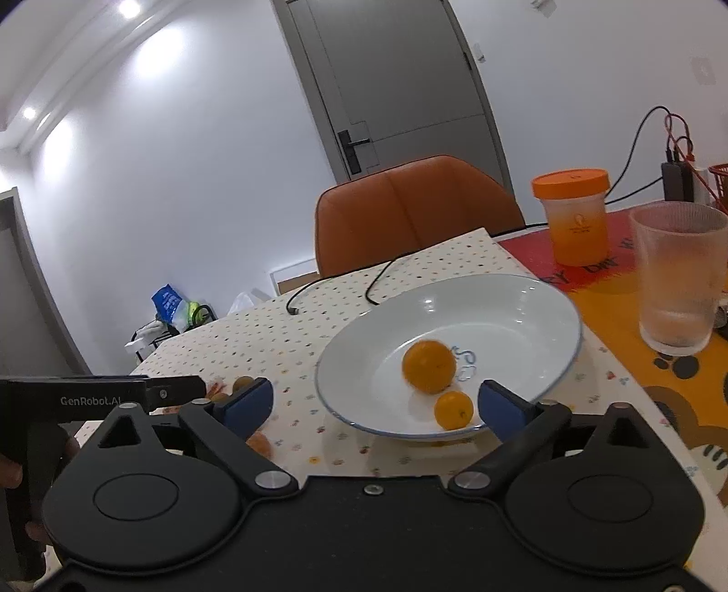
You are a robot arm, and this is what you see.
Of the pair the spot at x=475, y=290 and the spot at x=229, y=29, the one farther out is the spot at x=229, y=29.
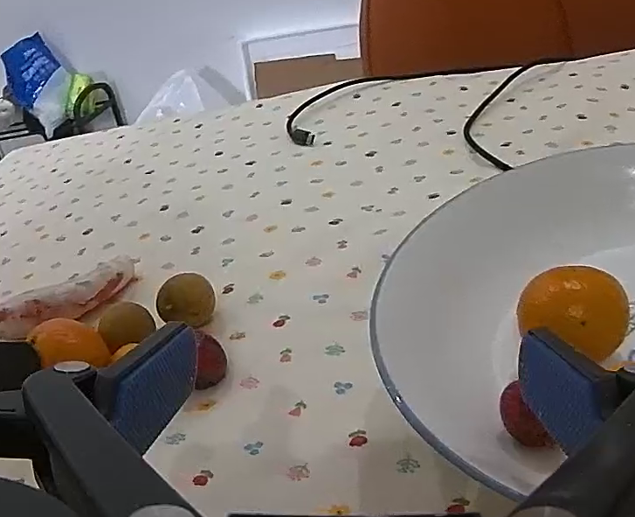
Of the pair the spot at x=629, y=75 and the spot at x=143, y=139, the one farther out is the spot at x=143, y=139.
